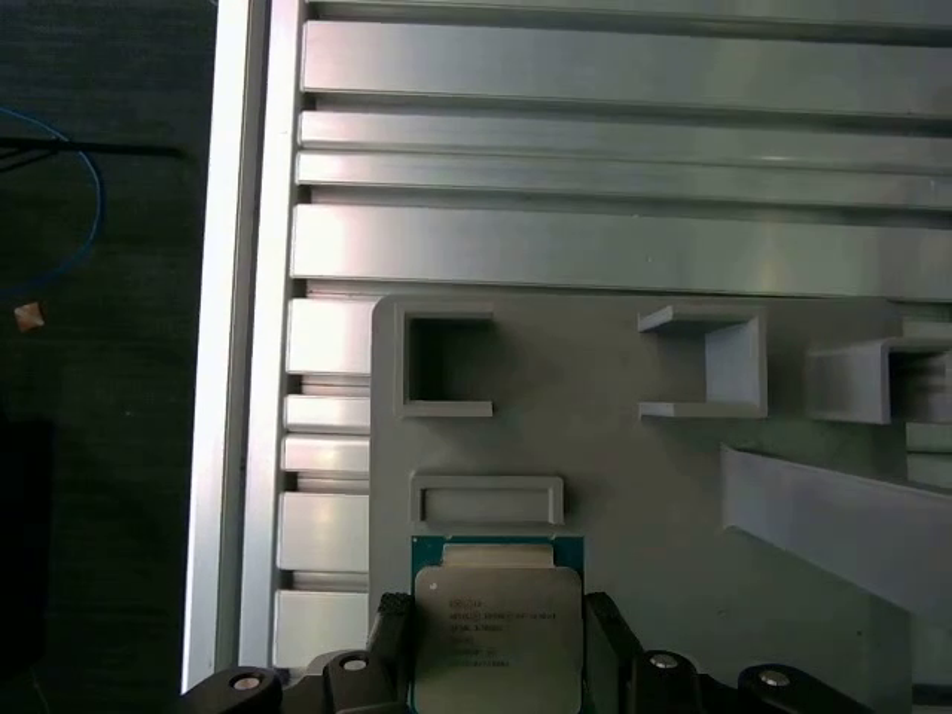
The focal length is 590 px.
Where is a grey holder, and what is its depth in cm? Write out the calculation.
Position in the image: (903, 383)
Edge pixels: (879, 341), (879, 423)
Size in the image = 423 − 341 = 82 px
Physical size ≈ 2.8 cm
Distance from the camera = focal length × physical size ÷ size in the image = 590 × 2.8 ÷ 82 = 20.1 cm
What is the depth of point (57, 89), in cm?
111.4
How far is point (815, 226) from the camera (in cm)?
24.5
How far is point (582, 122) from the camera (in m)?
0.247
